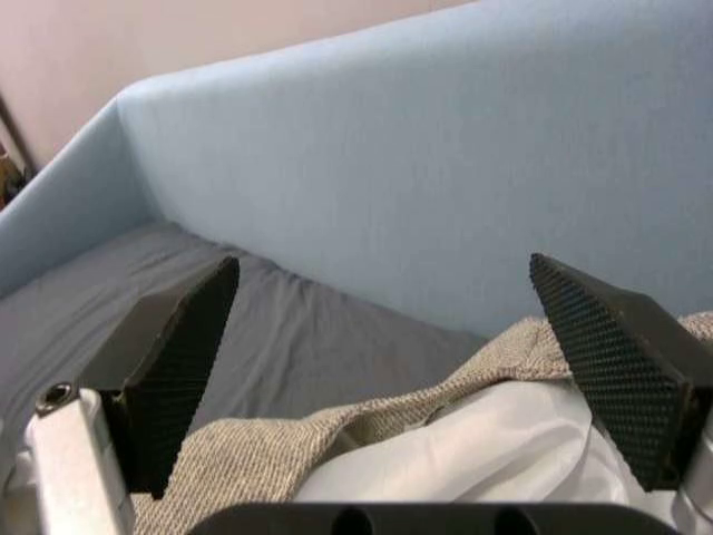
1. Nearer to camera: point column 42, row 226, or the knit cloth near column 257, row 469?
The knit cloth near column 257, row 469 is nearer.
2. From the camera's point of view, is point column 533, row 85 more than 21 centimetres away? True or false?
True
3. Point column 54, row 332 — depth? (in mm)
Around 832 millimetres.
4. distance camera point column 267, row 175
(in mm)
832 millimetres from the camera.
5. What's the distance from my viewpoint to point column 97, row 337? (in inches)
That's 30 inches.
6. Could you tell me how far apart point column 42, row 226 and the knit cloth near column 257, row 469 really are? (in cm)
That's roughly 128 centimetres.
